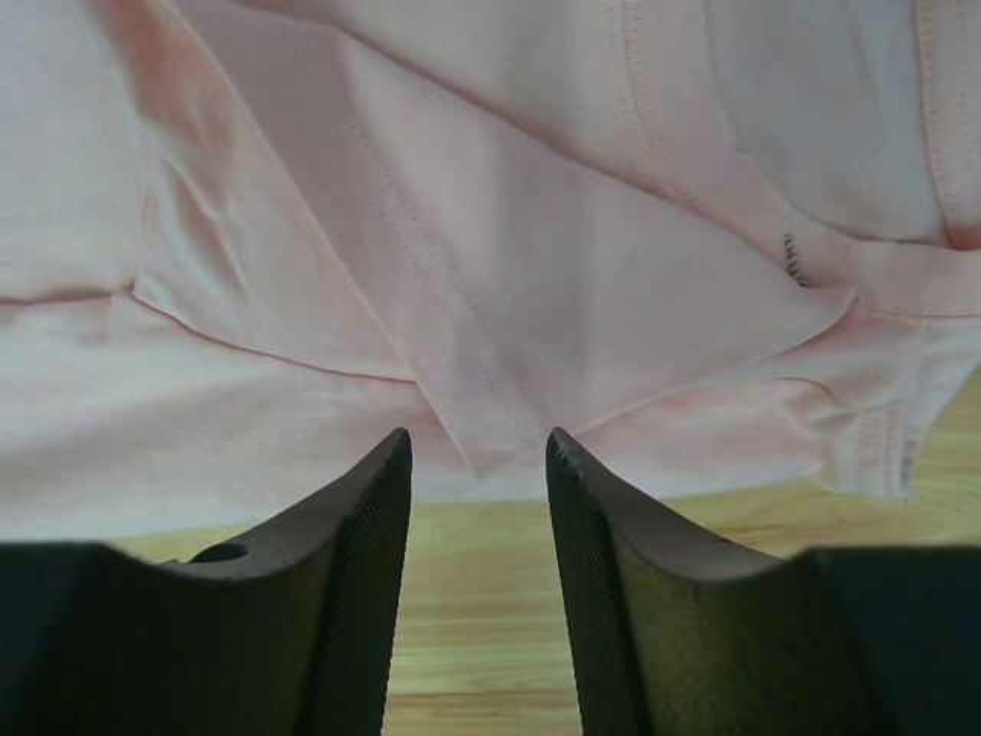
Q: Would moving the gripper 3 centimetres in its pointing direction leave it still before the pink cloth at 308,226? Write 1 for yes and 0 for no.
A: 1
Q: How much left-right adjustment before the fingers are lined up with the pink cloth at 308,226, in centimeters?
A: 4.9 centimetres left
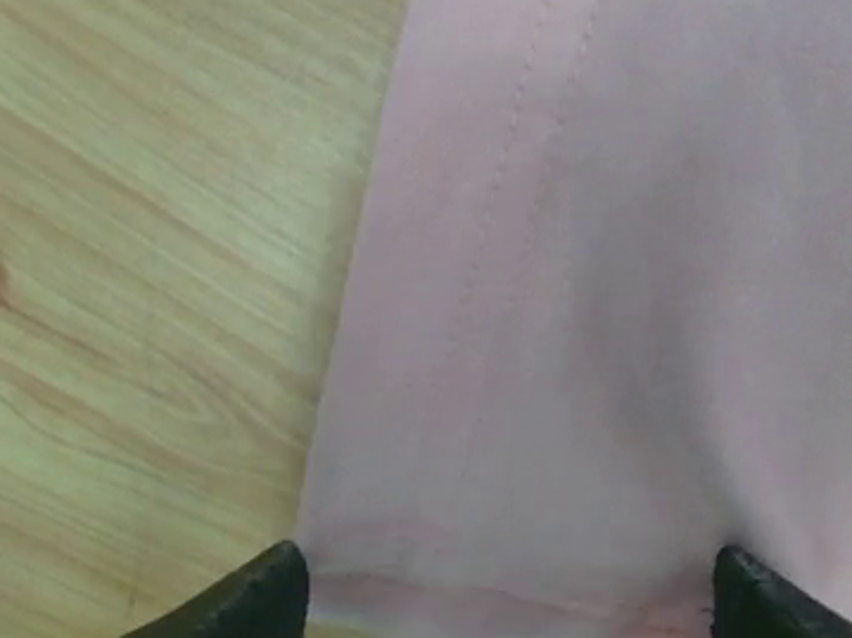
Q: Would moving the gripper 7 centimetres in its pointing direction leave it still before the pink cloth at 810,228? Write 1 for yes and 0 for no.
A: 0
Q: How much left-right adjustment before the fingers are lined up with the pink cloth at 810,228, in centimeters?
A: 4.4 centimetres right
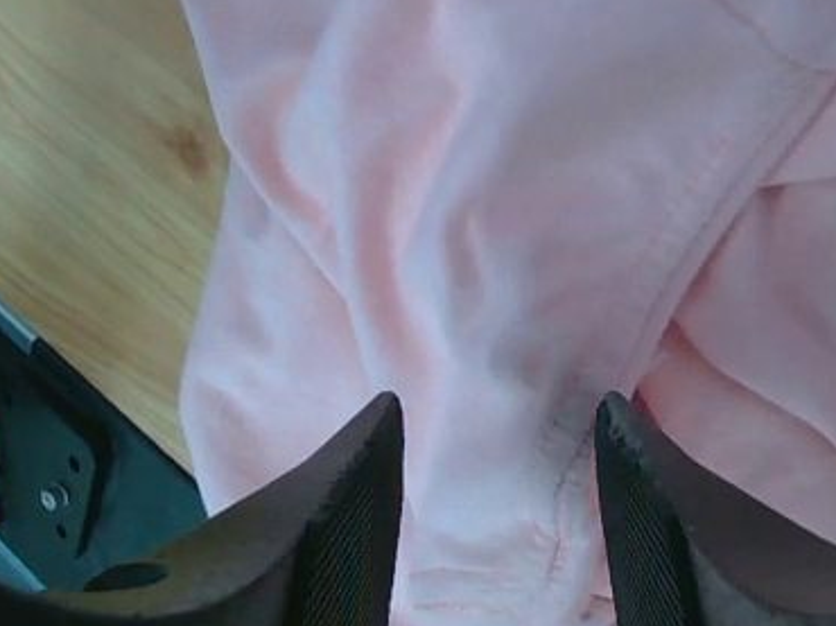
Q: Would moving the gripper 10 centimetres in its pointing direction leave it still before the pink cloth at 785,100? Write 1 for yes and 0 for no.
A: 0
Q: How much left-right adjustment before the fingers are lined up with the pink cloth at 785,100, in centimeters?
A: 4.9 centimetres right
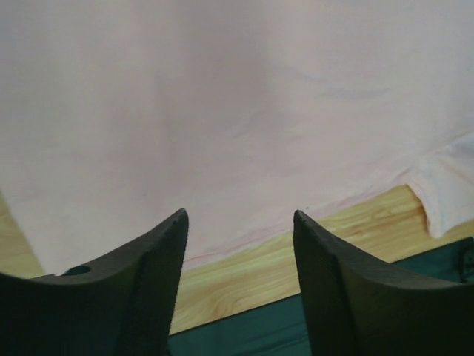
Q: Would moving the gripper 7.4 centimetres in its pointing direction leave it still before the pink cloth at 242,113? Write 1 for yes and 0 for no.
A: 1
